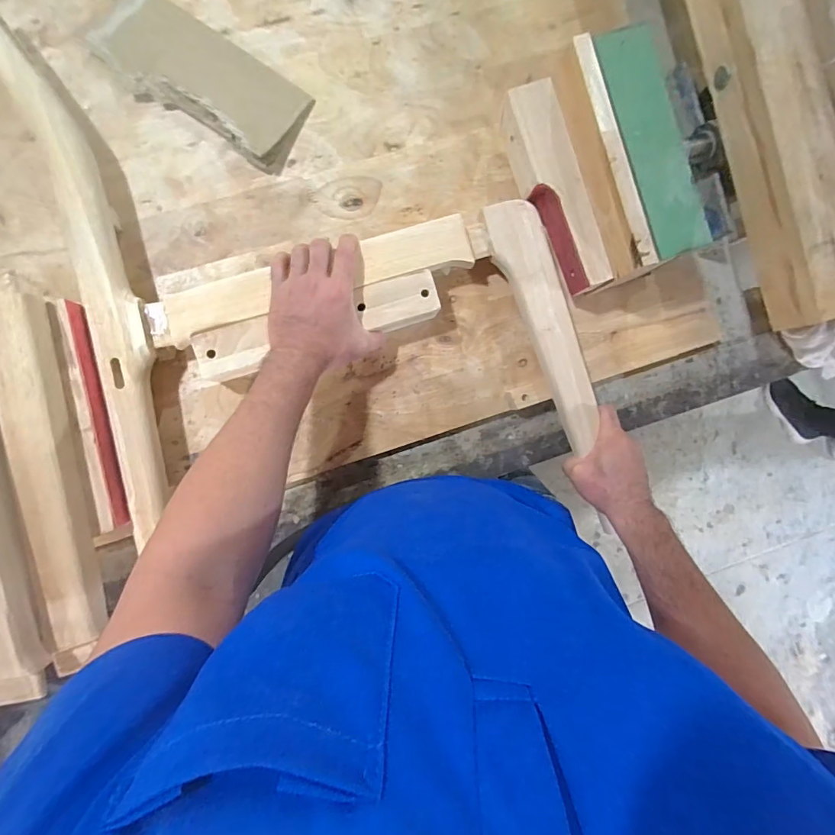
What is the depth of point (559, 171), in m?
0.529
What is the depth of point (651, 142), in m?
0.489
